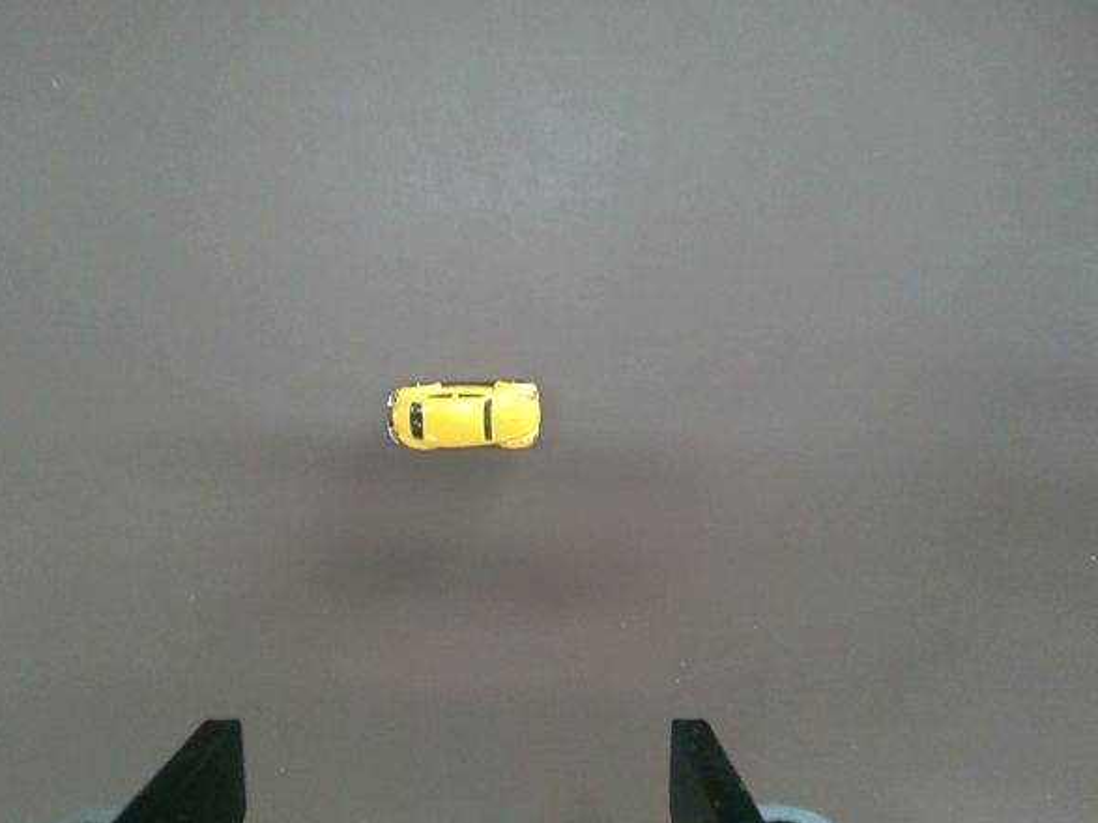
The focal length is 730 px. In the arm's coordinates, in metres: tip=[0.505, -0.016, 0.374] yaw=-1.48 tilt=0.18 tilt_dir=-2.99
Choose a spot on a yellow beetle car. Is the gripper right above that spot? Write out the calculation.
Yellow beetle car: pixel (496, 412)
Where the gripper would land: (484, 410)
Error right in the picture ≈ 0.009 m
Error up in the picture ≈ -0.002 m
Picture right, in the arm's axes = (cos(yaw), sin(yaw)) = (cos(-1.48), sin(-1.48)) = (0.091, -0.996)
Picture up, in the arm's axes = (-sin(yaw), cos(yaw)) = (0.996, 0.091)
Move = error right * picture right + error up * picture up = 0.009 * (0.091, -0.996) + (-0.002) * (0.996, 0.091) = (-0.001, -0.009) m
New position = tip + move = (0.505, -0.016) + (-0.001, -0.009) = (0.504, -0.025) m
Distance to move = sqrt((-0.001)^2 + (-0.009)^2) = 0.009 m
Lined up (within 0.02 m)? 0.009 < 0.02, so yes
